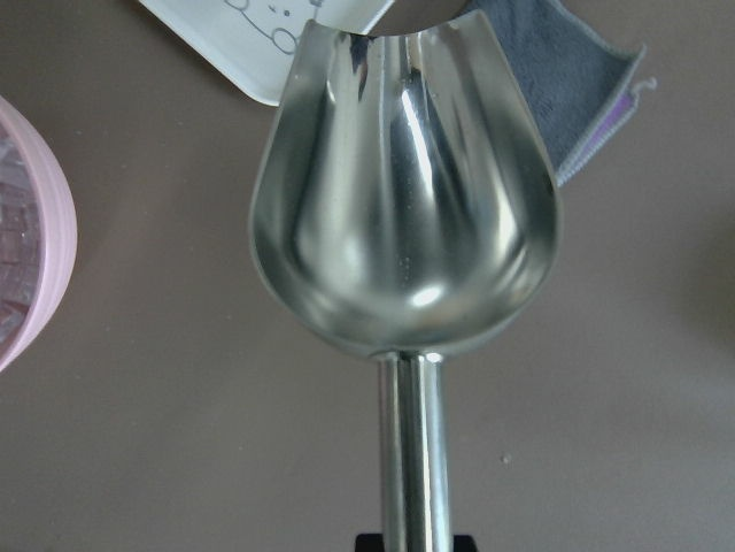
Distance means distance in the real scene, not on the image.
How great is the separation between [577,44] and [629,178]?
3.79 inches

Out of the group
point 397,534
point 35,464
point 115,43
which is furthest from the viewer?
point 35,464

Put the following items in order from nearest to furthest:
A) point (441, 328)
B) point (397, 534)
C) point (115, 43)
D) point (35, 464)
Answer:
point (397, 534) → point (441, 328) → point (115, 43) → point (35, 464)

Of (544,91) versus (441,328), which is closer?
(441,328)

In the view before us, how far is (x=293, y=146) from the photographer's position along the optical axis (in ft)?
0.448

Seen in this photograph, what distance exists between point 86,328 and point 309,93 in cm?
30.5

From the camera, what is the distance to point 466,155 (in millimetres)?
132

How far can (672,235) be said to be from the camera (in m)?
0.363

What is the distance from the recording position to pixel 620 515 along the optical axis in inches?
14.98

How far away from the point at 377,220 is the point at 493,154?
0.035 m

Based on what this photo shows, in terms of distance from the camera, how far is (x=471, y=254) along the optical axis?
0.123 metres

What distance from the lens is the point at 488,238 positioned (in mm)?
125

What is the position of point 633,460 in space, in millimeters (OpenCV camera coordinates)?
(188, 132, 377)

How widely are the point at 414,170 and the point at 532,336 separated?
0.885 feet

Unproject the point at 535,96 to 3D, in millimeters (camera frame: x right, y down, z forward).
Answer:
(111, -119, 354)

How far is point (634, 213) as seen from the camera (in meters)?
0.362

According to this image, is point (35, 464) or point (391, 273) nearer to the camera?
point (391, 273)

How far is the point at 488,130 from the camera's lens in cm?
13.5

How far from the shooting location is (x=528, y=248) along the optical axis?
12.8cm

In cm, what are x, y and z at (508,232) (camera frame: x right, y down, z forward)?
(3.3, -1.0, 12.7)

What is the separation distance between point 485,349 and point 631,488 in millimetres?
147

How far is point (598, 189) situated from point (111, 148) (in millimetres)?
331

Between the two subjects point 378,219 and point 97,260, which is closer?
point 378,219
